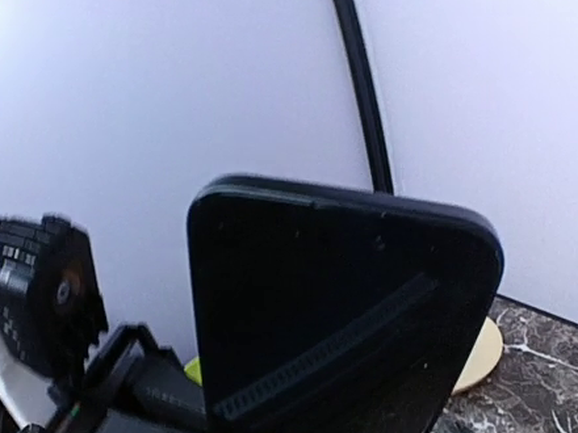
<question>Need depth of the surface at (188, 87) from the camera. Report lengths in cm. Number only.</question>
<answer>67.5</answer>
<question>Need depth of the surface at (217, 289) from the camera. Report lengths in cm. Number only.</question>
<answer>11.3</answer>
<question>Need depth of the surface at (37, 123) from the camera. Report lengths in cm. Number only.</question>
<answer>55.9</answer>
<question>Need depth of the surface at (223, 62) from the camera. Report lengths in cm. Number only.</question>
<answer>70.0</answer>
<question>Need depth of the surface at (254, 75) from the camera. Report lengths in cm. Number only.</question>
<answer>73.5</answer>
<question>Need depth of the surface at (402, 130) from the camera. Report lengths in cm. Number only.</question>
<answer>82.5</answer>
